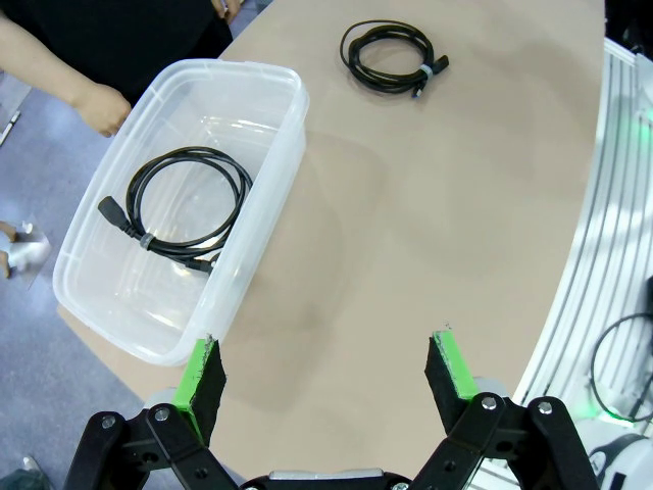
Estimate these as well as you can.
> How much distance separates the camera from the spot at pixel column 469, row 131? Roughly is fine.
Approximately 0.44 m.
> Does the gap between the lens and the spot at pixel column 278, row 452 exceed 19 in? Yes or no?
No.
